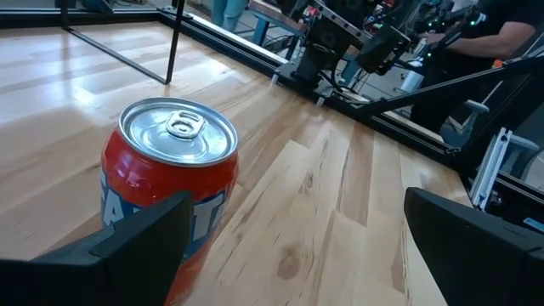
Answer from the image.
How far does pixel (337, 70) lie from the point of view of this shot? A rough figure will do. Spell it out.
Answer:
sixty-four centimetres
What's the depth to pixel (418, 166)? A rough figure will do. Spell it out.
Answer:
fifty-one centimetres
Which is the more faraway one, pixel (144, 96) or pixel (126, 30)?
Answer:
pixel (126, 30)
Less than 50 centimetres between the lens and pixel (278, 60)?
Answer:
no
Is it more than 30 centimetres from the camera to pixel (304, 99)?
Answer:
yes
